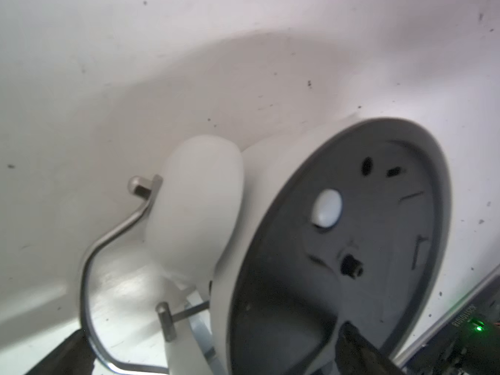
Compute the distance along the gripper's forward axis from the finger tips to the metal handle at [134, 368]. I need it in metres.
0.013m

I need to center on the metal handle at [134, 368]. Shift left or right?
left

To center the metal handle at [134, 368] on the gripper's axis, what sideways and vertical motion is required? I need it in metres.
left 0.041m, down 0.040m

